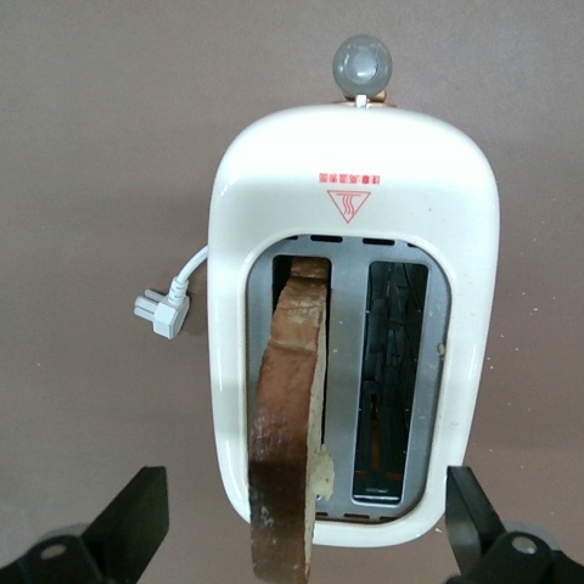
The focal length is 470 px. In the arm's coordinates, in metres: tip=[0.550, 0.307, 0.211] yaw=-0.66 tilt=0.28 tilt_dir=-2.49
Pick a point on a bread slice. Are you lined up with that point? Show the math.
Bread slice: at (287, 426)
Where the gripper would land: (308, 475)
Gap right in the picture ≈ -0.004 m
Gap up in the picture ≈ 0.027 m
Picture right, in the arm's axes = (cos(yaw), sin(yaw)) = (cos(-0.66), sin(-0.66)) = (0.790, -0.613)
Picture up, in the arm's axes = (-sin(yaw), cos(yaw)) = (0.613, 0.790)
Move = gap right × picture right + gap up × picture up = -0.004 × (0.790, -0.613) + 0.027 × (0.613, 0.790) = (0.013, 0.024) m
New position = tip + move = (0.550, 0.307) + (0.013, 0.024) = (0.563, 0.331) m
Distance to move = √(0.013² + 0.024²) = 0.027 m
Lined up (within 0.02 m)? 0.027 ≥ 0.02, so no
